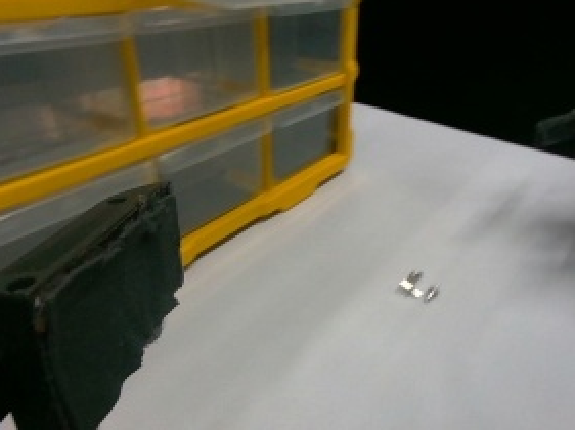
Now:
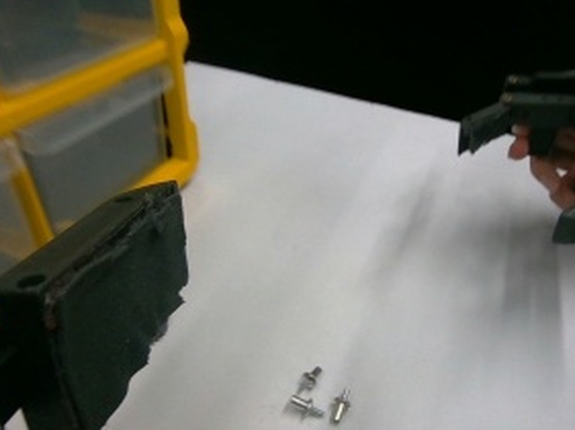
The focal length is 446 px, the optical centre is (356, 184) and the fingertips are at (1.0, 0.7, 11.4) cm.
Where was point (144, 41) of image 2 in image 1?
[332, 74]
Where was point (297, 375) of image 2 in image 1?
[406, 275]
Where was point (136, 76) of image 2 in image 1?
[324, 94]
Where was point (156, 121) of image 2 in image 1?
[328, 128]
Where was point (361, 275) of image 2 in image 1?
[454, 235]
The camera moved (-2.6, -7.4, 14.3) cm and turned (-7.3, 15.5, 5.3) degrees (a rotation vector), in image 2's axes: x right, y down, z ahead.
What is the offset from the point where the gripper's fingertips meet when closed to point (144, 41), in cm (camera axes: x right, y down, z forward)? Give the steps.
Same point in image 1: (332, 74)
Lens distortion: small
With the camera's turn undone = (332, 74) rotated by (7.3, -15.5, -5.3) degrees = (188, 12)
Shift in x = 188 − 144 = 44 px
Pixels from centre = 188 − 356 = -168 px
Depth = (focal length × move right − pixels from centre × move ahead) / shift = (446 × (-2.6) − (-168) × 14.3) / 44 = (-1159.6 − (-2402.4)) / 44 = 1242.8 / 44 = 28.2 cm
Right of the camera = (x − centre x) × depth / focal length = (144 − 356) × 28.2 / 446 = -13.4 cm
Down from the camera = (y − centre y) × depth / focal length = (41 − 184) × 28.2 / 446 = -9.0 cm
Offset = (right, down, depth) − fingertips = (-13.4, -9.0, 28.2) − (1.0, 0.7, 11.4) = (-14.4, -9.7, 16.8) cm
Would closing now pinch that exact spot? no
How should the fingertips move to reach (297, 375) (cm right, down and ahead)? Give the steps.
Same point in image 1: (406, 275)
Lens distortion: small
With the camera's turn undone = (406, 275) rotated by (7.3, -15.5, -5.3) degrees = (290, 218)
Shift in y = 218 − 375 = -157 px
Pixels from centre = 218 − 184 = 34 px
Depth = (focal length × move down − pixels from centre × move ahead) / shift = (446 × (-7.4) − 34 × 14.3) / (-157) = (-3300.4 − 486.2) / (-157) = -3786.6 / (-157) = 24.1 cm
Right of the camera = (x − centre x) × depth / focal length = (297 − 356) × 24.1 / 446 = -3.2 cm
Down from the camera = (y − centre y) × depth / focal length = (375 − 184) × 24.1 / 446 = 10.3 cm
Offset = (right, down, depth) − fingertips = (-3.2, 10.3, 24.1) − (1.0, 0.7, 11.4) = (-4.2, 9.6, 12.7) cm
Would closing now pinch that exact spot? no
